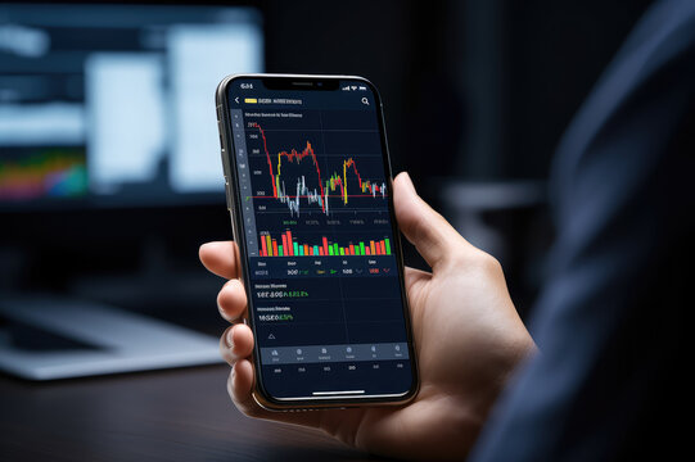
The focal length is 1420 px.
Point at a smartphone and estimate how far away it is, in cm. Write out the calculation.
Pixel: (316, 239)
Edge pixels: (288, 75), (347, 406)
Apparent size = sqrt((347 - 288)^2 + (406 - 75)^2) = 336 px
Physical size: about 14.3 cm
Distance from the camera = focal length * physical size / apparent size = 1420 * 14.3 / 336 = 60.4 cm
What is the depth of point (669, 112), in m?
0.358
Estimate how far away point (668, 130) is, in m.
0.358
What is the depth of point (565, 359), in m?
0.370
